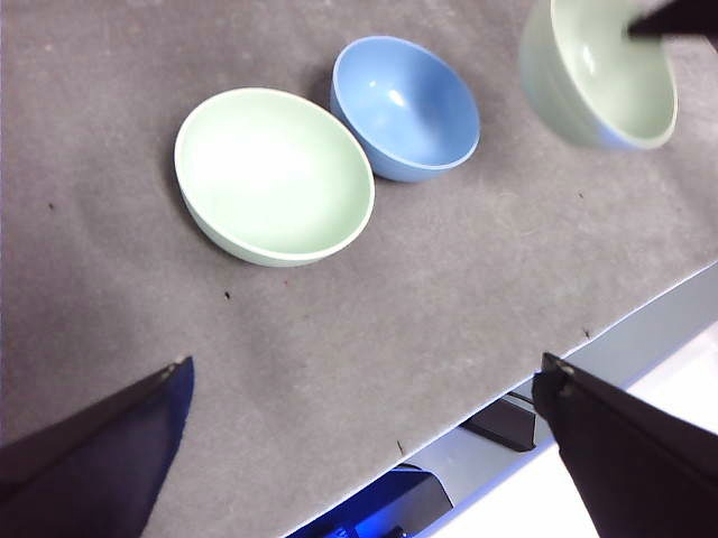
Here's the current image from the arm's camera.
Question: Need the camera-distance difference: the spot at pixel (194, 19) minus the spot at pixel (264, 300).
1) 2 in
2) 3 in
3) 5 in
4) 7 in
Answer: 2

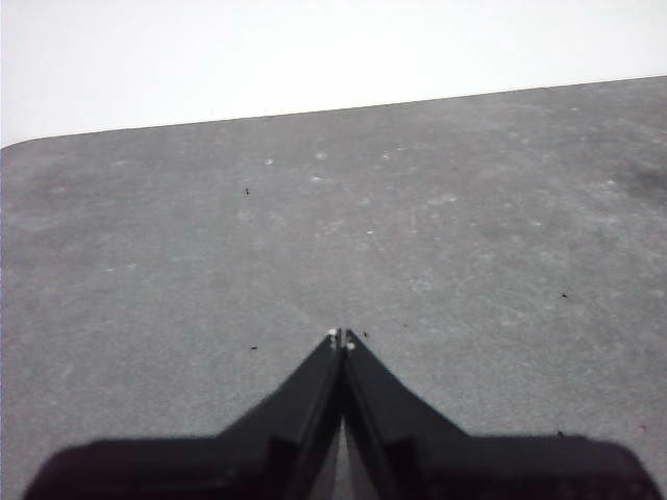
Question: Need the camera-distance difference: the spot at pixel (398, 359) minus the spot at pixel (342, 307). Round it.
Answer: -2 in.

